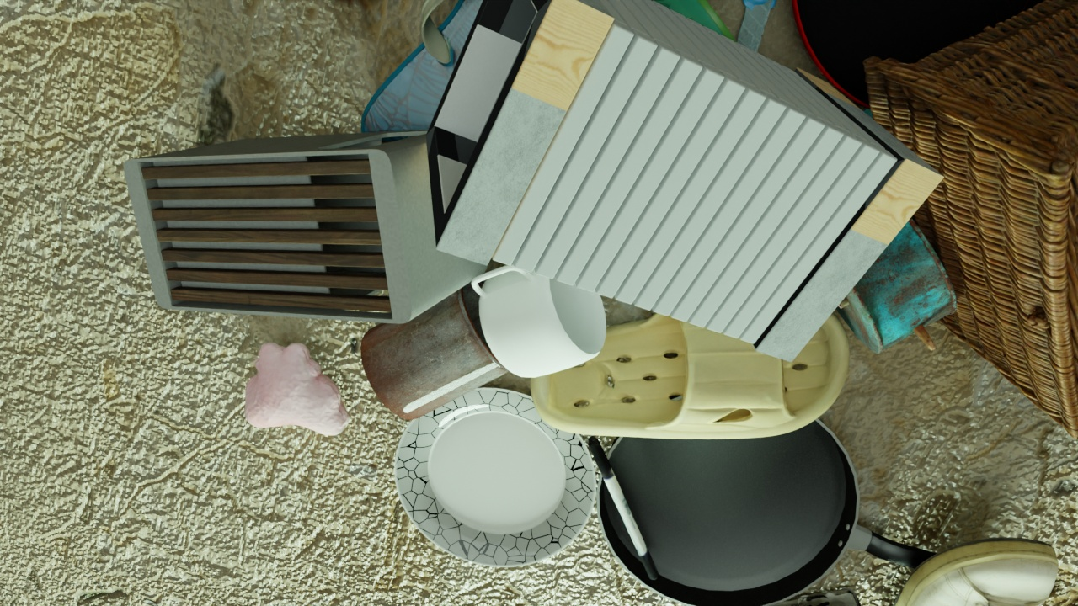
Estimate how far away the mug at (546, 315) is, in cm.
60.5
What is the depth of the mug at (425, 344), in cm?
65.3
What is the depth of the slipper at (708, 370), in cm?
61.7
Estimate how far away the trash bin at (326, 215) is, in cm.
58.3
